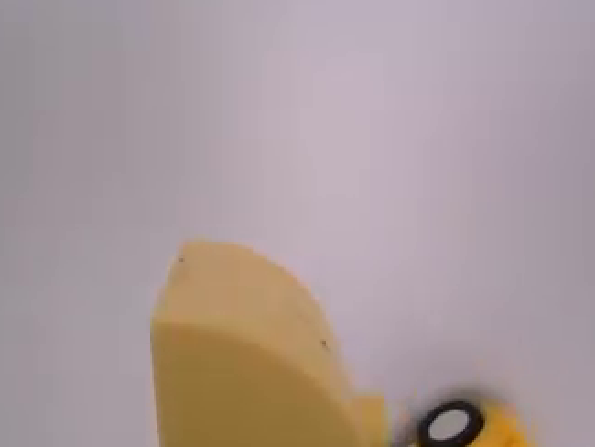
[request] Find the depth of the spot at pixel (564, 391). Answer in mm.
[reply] approximately 301 mm
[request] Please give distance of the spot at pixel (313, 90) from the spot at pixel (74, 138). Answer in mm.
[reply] approximately 87 mm
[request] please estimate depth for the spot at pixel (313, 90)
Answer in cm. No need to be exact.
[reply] approximately 26 cm
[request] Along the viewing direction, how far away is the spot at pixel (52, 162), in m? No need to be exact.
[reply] approximately 0.25 m
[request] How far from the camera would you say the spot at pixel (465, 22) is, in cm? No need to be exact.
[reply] approximately 26 cm
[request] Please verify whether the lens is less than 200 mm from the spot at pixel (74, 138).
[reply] nope
